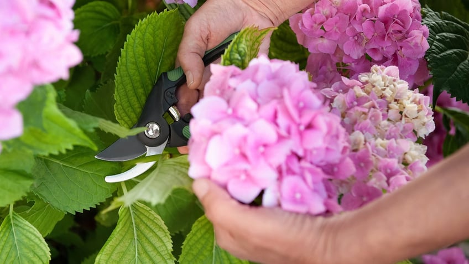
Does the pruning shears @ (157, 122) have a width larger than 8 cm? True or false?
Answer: false
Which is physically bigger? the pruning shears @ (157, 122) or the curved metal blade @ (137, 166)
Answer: the pruning shears
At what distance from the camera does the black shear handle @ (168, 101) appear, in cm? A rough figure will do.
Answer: 68 cm
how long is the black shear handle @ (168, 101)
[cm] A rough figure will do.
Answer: 14 cm
